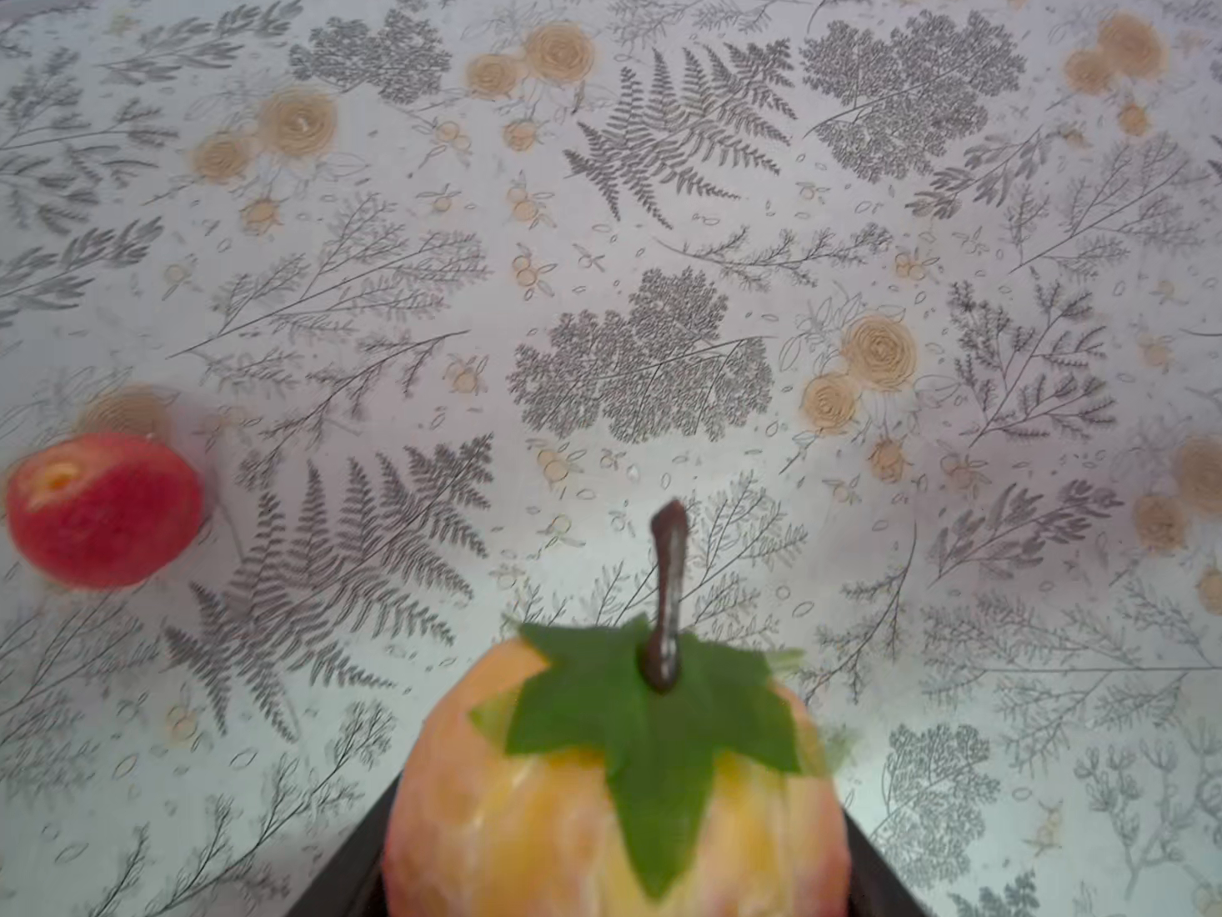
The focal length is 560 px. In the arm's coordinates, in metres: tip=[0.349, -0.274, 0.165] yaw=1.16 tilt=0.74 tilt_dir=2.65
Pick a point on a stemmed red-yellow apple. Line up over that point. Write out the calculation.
Stemmed red-yellow apple: at (568, 832)
Going straight down, the gripper lands at: (611, 777)
Offset right in the image ≈ -0.008 m
Offset up in the image ≈ 0.003 m
Image right, in the arm's axes = (cos(yaw), sin(yaw)) = (cos(1.16), sin(1.16)) = (0.399, 0.917)
Image up, in the arm's axes = (-sin(yaw), cos(yaw)) = (-0.917, 0.399)
Move = offset right × image right + offset up × image up = -0.008 × (0.399, 0.917) + 0.003 × (-0.917, 0.399) = (-0.006, -0.006) m
Target = tip + move = (0.349, -0.274) + (-0.006, -0.006) = (0.343, -0.280) m
Length of the move = √((-0.006)² + (-0.006)²) = 0.008 m
Lined up to begin with (within 0.02 m)? 0.008 < 0.02, so yes
